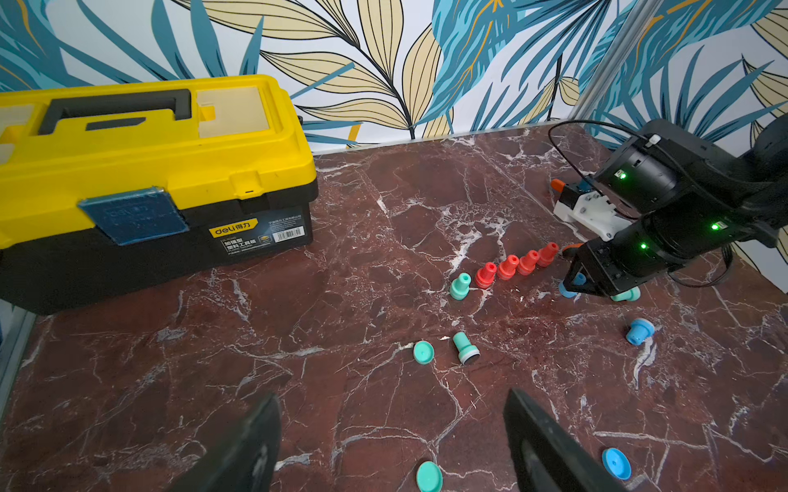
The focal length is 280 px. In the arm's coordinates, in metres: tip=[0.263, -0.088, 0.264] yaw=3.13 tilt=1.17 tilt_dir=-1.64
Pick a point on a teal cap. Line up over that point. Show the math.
Teal cap: pixel (428, 475)
Spot straight below the gripper: (358, 460)
Gap right in the picture ≈ 0.073 m
Gap up in the picture ≈ -0.012 m
Picture right, in the arm's axes = (cos(yaw), sin(yaw)) = (cos(3.13), sin(3.13)) = (-1.000, 0.012)
Picture up, in the arm's axes = (-sin(yaw), cos(yaw)) = (-0.012, -1.000)
Move = gap right · picture right + gap up · picture up = 0.073 · (-1.000, 0.012) + (-0.012) · (-0.012, -1.000) = (-0.073, 0.013) m
New position = tip + move = (0.263, -0.088) + (-0.073, 0.013) = (0.190, -0.075) m
Distance to move = √((-0.073)² + 0.013²) = 0.074 m
Lined up before moving (within 0.02 m)? 0.074 ≥ 0.02, so no
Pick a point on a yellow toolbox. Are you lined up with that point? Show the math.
Yellow toolbox: pixel (160, 180)
Spot straight below the gripper: (358, 460)
Gap right in the picture ≈ -0.215 m
Gap up in the picture ≈ 0.194 m
Picture right, in the arm's axes = (cos(yaw), sin(yaw)) = (cos(3.13), sin(3.13)) = (-1.000, 0.012)
Picture up, in the arm's axes = (-sin(yaw), cos(yaw)) = (-0.012, -1.000)
Move = gap right · picture right + gap up · picture up = -0.215 · (-1.000, 0.012) + 0.194 · (-0.012, -1.000) = (0.213, -0.197) m
New position = tip + move = (0.263, -0.088) + (0.213, -0.197) = (0.476, -0.285) m
Distance to move = √(0.213² + (-0.197)²) = 0.290 m
Lined up (within 0.02 m)? 0.290 ≥ 0.02, so no
